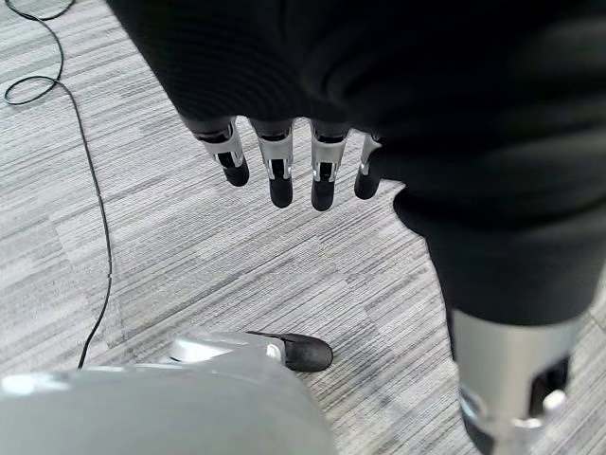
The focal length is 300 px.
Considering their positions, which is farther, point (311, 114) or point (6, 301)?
point (6, 301)

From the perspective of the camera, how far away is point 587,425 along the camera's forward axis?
1.898 feet

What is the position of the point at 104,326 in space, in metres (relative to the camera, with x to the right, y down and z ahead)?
(-0.373, 0.148, 0.541)

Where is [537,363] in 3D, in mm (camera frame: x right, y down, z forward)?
(59, 31, 77)

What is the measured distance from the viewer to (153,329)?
1.805ft

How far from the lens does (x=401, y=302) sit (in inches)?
24.15

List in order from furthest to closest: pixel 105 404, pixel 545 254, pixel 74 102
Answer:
pixel 74 102
pixel 105 404
pixel 545 254

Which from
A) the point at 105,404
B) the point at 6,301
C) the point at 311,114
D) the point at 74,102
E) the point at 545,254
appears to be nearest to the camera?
the point at 545,254

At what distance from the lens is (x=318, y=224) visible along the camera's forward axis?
25.37 inches

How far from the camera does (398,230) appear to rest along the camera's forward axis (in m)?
0.659

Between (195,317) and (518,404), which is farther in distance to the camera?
(195,317)

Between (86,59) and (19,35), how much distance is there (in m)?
0.207

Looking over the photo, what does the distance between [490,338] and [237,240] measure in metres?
0.574

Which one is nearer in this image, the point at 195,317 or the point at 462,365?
the point at 462,365

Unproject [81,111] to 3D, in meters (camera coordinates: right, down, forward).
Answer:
(-0.510, -0.299, 0.664)

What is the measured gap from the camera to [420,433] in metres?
0.547

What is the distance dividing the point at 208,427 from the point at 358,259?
1.591ft

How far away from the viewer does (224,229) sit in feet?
2.033

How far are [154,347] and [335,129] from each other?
1.873 ft

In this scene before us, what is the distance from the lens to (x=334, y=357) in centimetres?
57.0

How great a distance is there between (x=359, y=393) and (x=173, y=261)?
1.443 feet

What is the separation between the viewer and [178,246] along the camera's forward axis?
23.62 inches

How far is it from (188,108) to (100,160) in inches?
27.56
